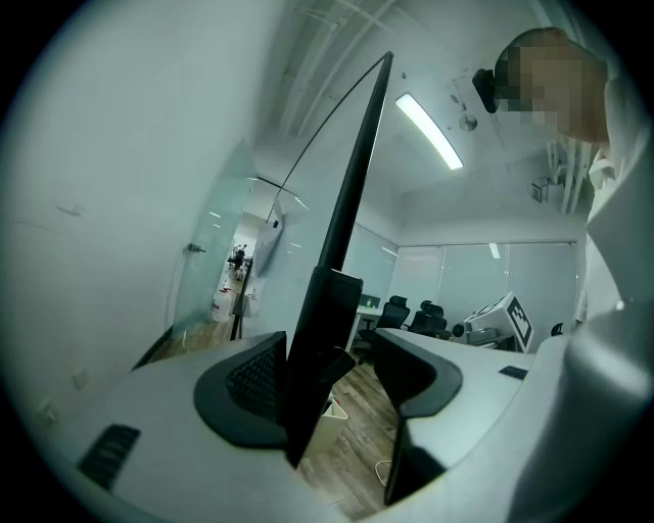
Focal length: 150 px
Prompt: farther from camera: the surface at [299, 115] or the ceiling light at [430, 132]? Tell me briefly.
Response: The surface at [299, 115] sits farther back.

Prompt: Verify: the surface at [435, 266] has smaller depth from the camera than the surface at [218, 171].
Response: No

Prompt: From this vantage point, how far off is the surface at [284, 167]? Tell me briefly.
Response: Somewhere near 7.8 feet.

